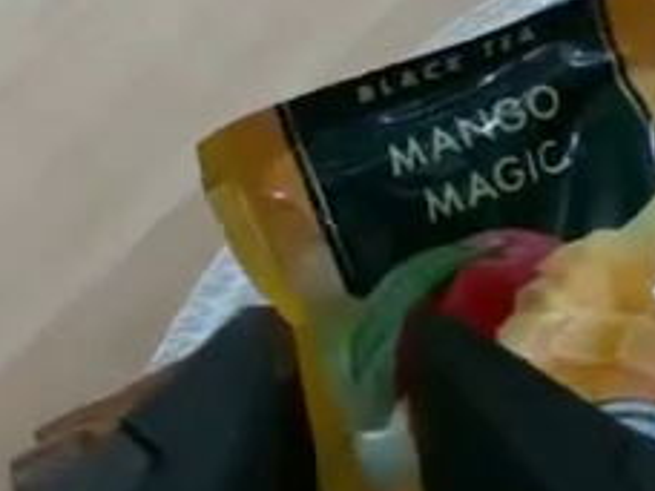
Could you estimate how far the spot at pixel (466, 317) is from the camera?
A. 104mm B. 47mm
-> A
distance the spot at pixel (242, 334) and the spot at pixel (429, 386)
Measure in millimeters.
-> 19mm
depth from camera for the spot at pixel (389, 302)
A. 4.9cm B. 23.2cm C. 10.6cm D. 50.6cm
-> C
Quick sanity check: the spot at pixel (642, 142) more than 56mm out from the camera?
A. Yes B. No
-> A
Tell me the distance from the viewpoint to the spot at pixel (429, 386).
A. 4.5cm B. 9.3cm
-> B
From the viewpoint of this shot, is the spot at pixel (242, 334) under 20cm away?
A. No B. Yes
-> B
